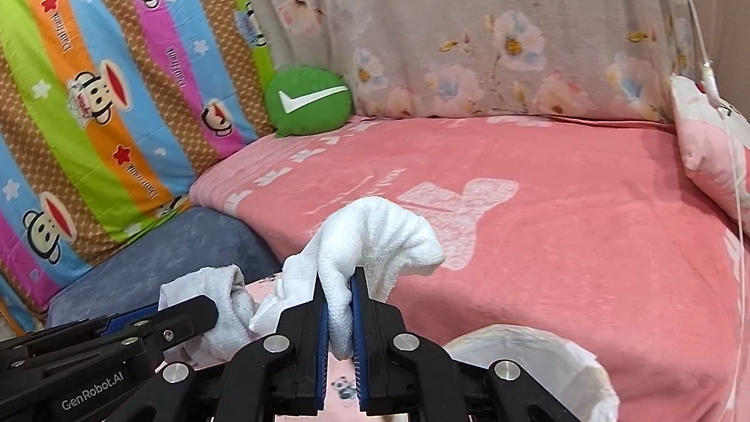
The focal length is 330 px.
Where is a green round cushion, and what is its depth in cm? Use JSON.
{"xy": [308, 100], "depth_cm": 123.3}
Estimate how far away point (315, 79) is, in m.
1.25
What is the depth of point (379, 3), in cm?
90.4
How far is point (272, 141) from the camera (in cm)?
124.8
